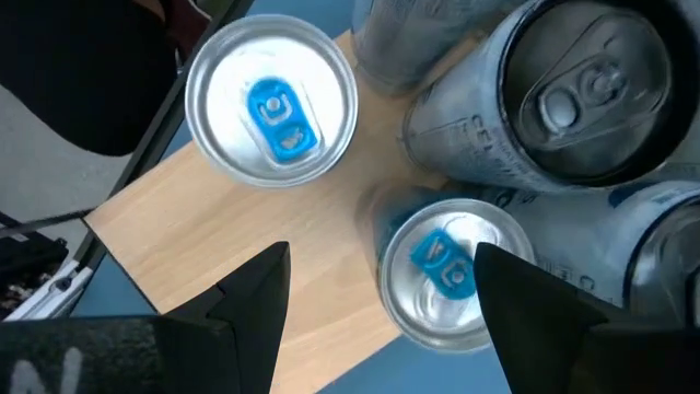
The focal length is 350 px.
Q: Is the newest can at pixel (616,236) less than 1 in away from the gripper tips or not?
A: Yes
B: No
A: B
